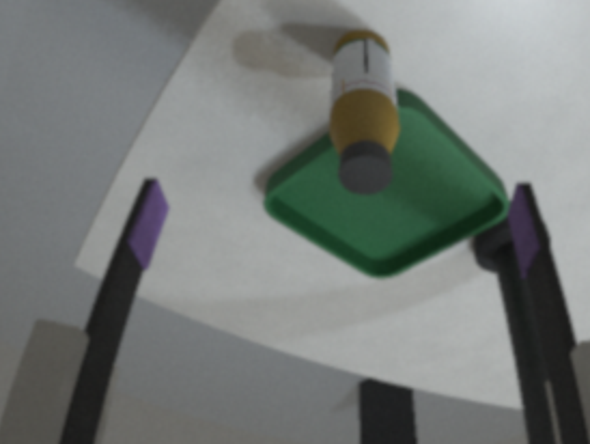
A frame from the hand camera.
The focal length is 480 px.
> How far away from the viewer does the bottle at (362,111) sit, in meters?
0.267
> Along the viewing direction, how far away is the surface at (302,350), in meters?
0.749
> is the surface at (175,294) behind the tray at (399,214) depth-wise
Yes.
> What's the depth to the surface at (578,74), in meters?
0.334
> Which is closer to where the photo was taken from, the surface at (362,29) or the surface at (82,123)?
surface at (362,29)
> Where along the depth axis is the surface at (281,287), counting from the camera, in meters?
0.607
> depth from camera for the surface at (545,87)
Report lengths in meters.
0.348
